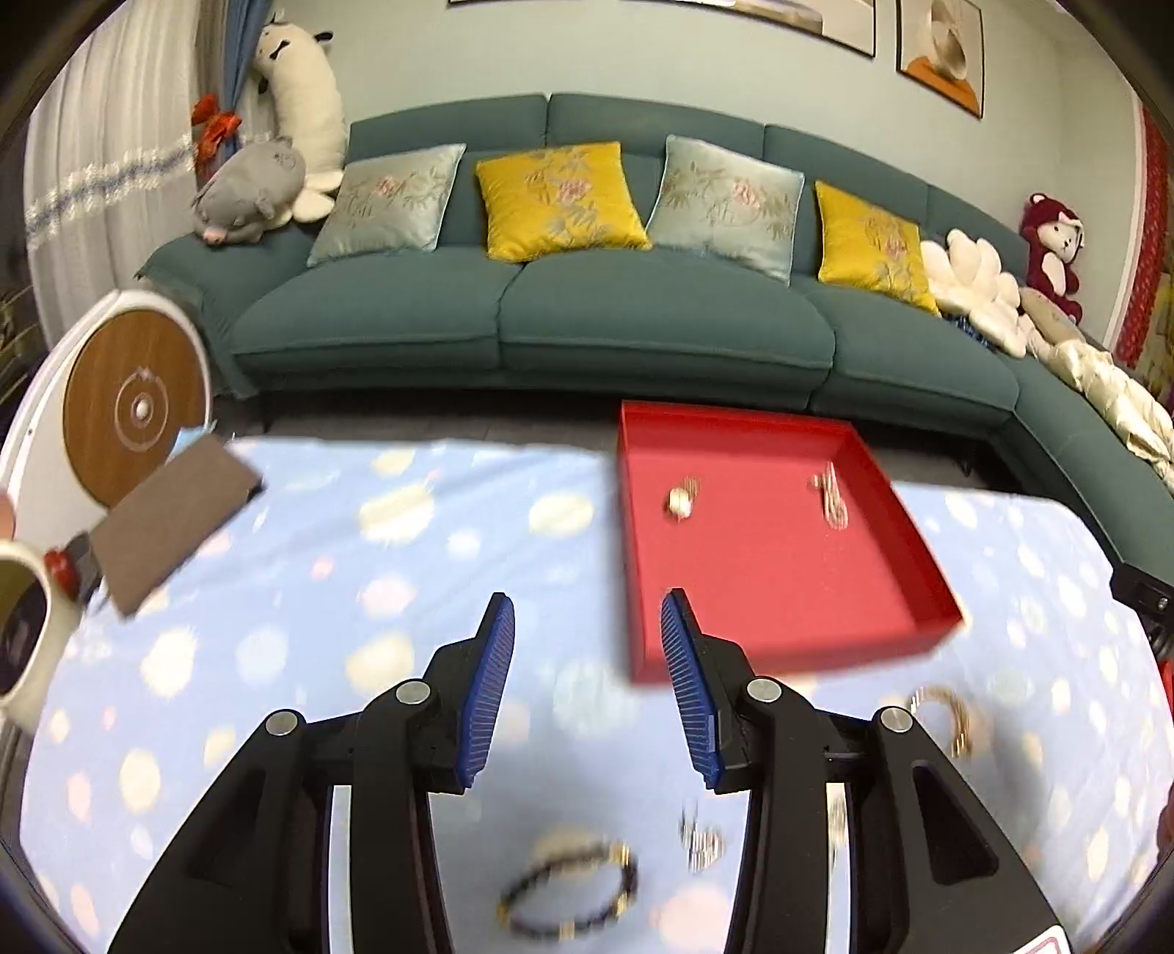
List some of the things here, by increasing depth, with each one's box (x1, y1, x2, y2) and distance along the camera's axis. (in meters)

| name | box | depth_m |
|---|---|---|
| silver hair clip | [679, 806, 726, 873] | 0.181 |
| red box | [619, 402, 963, 682] | 0.377 |
| green sofa | [141, 94, 1174, 582] | 0.821 |
| light green pillow | [307, 144, 466, 267] | 0.969 |
| yellow pillow | [475, 142, 652, 263] | 0.992 |
| yellow pillow | [816, 181, 940, 317] | 0.999 |
| light green pillow | [647, 135, 804, 283] | 1.007 |

